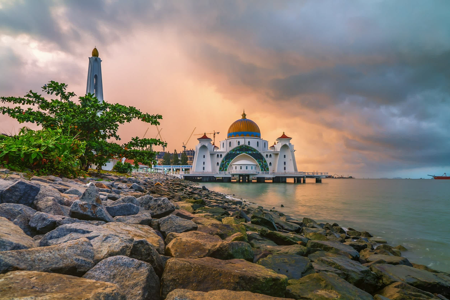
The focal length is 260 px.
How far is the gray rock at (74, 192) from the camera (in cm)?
415.6
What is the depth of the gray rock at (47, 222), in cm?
247.5
